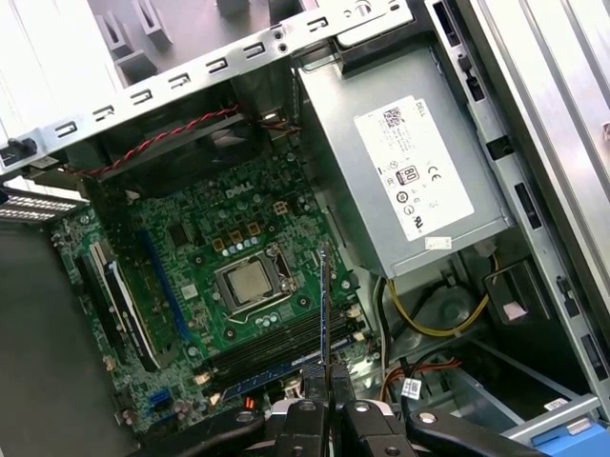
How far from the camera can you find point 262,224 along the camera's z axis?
1.166 ft

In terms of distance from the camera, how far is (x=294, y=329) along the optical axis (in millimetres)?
350

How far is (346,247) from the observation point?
14.21 inches

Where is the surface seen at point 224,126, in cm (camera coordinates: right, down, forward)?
(-4.6, -6.2, 21.9)

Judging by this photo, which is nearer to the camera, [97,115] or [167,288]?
[97,115]

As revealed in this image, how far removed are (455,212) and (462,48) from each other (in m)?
0.09

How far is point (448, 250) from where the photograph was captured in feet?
0.71

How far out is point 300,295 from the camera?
14.00 inches

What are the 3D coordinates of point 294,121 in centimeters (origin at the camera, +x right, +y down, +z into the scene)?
(-0.7, -8.9, 30.3)

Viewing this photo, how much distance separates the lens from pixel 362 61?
214 mm

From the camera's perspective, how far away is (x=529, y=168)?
0.677ft

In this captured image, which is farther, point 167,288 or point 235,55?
point 167,288

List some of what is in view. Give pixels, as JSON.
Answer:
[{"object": "ram", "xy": [326, 304]}]

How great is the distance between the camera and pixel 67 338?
32.2cm

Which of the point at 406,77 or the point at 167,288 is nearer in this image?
the point at 406,77

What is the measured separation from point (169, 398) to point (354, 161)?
0.916ft

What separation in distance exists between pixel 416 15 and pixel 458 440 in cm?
21.1

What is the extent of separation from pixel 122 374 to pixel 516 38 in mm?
399
